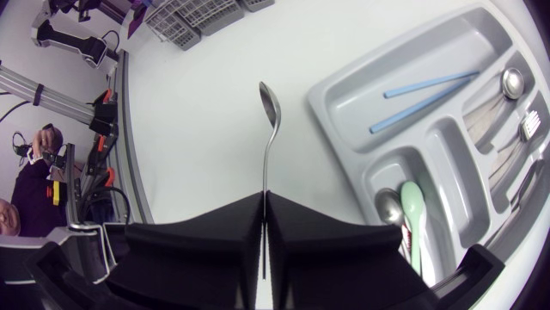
Input: how far is it the point at <335, 206> to the pale green spoon seen at <412, 225>
Answer in a sentence.
Output: They're about 9 centimetres apart.
Input: how far is it the point at <367, 174> to the organizer seen at <339, 78>
Answer in a sentence.
Output: They're about 9 centimetres apart.
Input: how far is it the point at <379, 121> to the point at <367, 162>
Answer in a sentence.
Output: They're about 6 centimetres apart.
